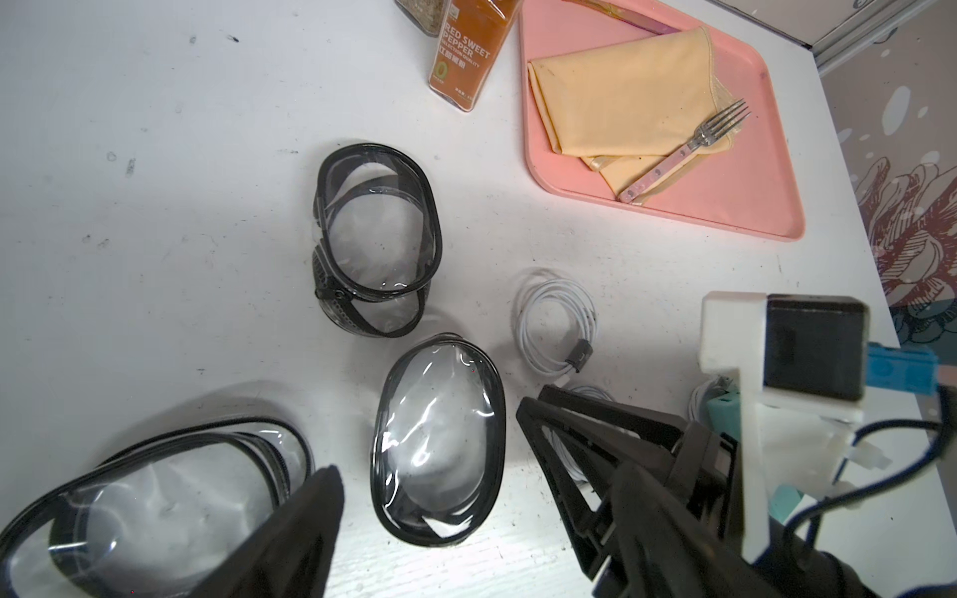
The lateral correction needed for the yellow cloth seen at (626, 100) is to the right.
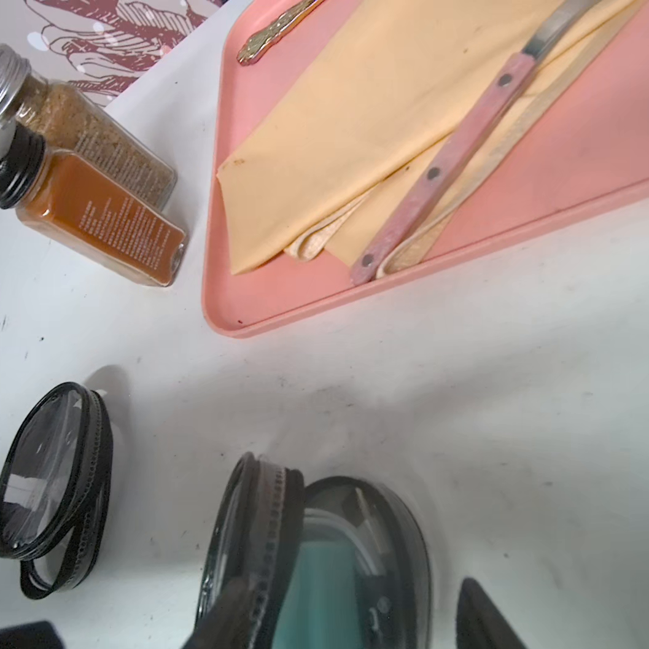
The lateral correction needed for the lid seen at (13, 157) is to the left.
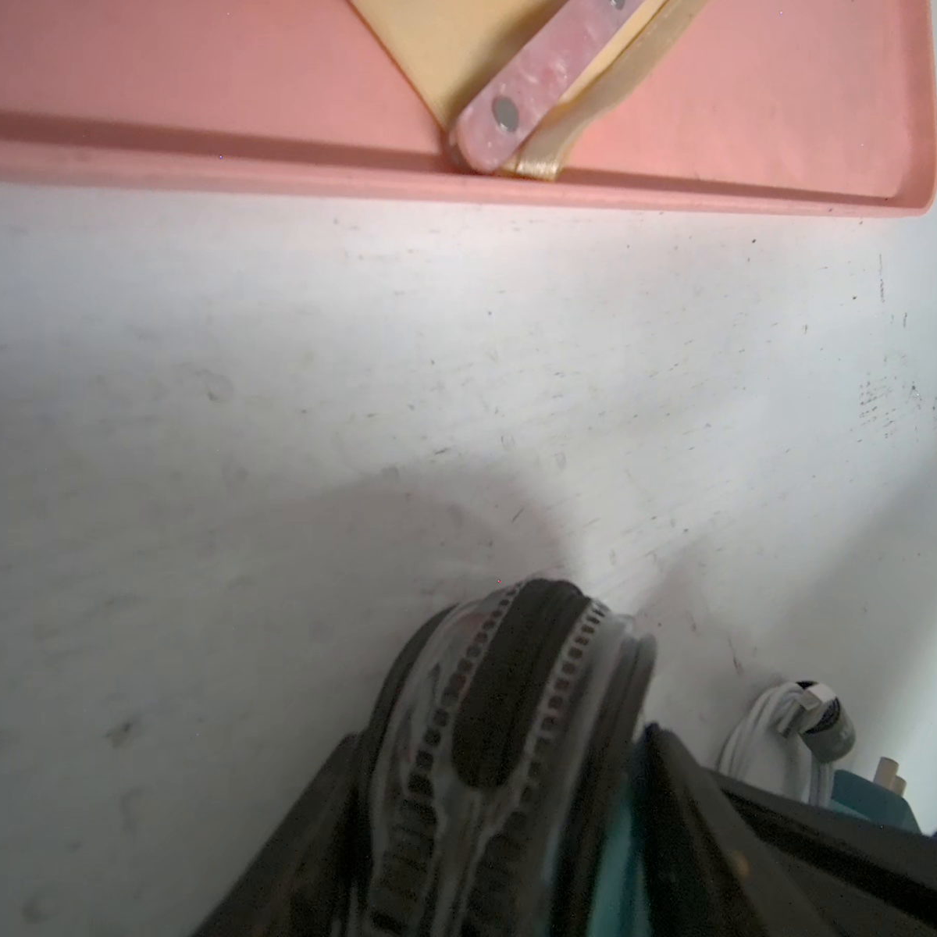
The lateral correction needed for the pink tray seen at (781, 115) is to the right.
